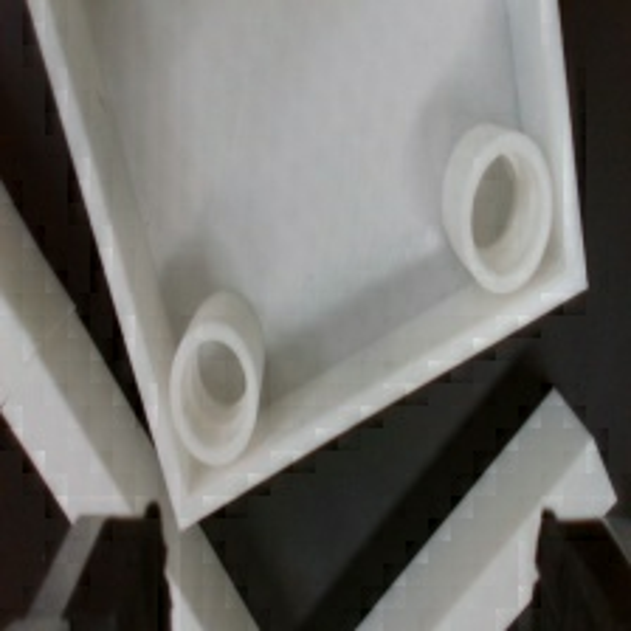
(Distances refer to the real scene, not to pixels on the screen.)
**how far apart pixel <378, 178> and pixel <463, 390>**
2.9 in

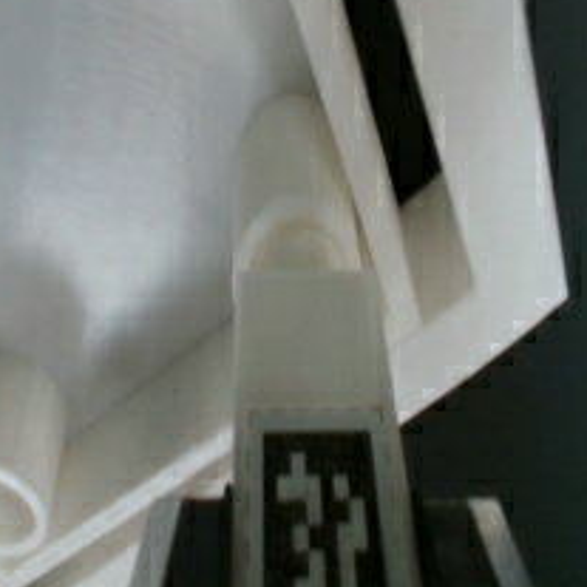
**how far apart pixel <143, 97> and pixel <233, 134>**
1.0 in

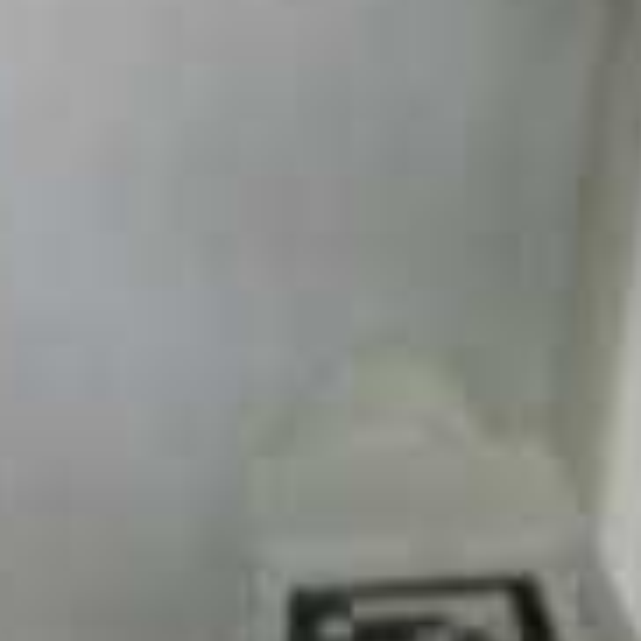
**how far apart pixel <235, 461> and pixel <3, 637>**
1.3 in

